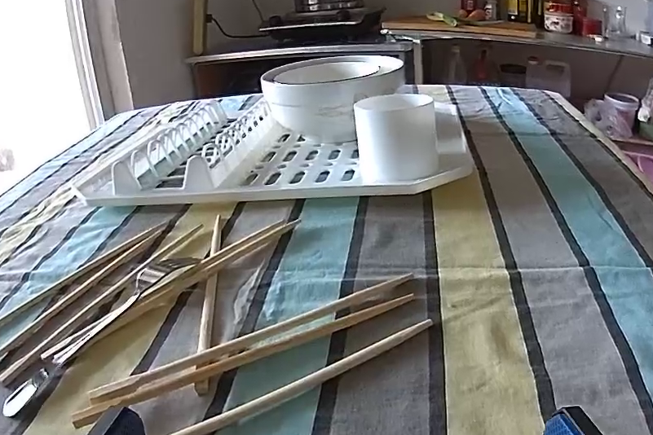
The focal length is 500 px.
Sweeping the wooden chopstick at <160, 387> away from the white cup at <394, 125> means moving it which way in the image, left or right?
Answer:
Left.
A tray lid slides in from the camera's right side. Which is hidden last: the wooden chopstick at <160, 387> or the white cup at <394, 125>?
Answer:
The wooden chopstick.
Taking image rows numbered from the top, is the row of the white cup at <394, 125> minus the row of the wooden chopstick at <160, 387> positive or negative?
Answer:
Negative.
A time-of-flight sensor at the camera times light round trips. Which gives the longer round trip: the white cup at <394, 125> or the wooden chopstick at <160, 387>?
Answer:
The white cup.
